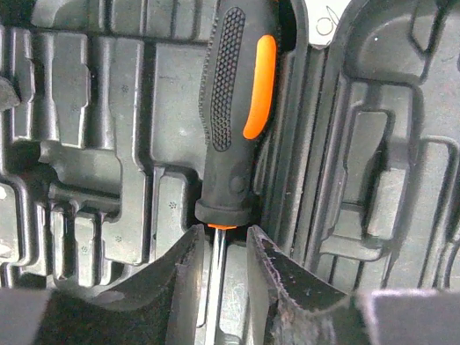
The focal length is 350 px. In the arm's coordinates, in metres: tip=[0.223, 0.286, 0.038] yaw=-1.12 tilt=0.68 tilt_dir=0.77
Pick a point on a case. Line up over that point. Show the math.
Case: at (83, 134)
Going straight down, the gripper lands at: (225, 232)
Offset right in the picture ≈ -0.073 m
Offset up in the picture ≈ 0.041 m
Picture right, in the arm's axes = (cos(yaw), sin(yaw)) = (cos(-1.12), sin(-1.12)) = (0.436, -0.900)
Picture up, in the arm's axes = (-sin(yaw), cos(yaw)) = (0.900, 0.436)
Move = offset right × picture right + offset up × picture up = -0.073 × (0.436, -0.900) + 0.041 × (0.900, 0.436) = (0.005, 0.084) m
Target = tip + move = (0.223, 0.286) + (0.005, 0.084) = (0.228, 0.370) m
Distance to move = √(0.005² + 0.084²) = 0.084 m
Lined up already (within 0.02 m)? 0.084 ≥ 0.02, so no
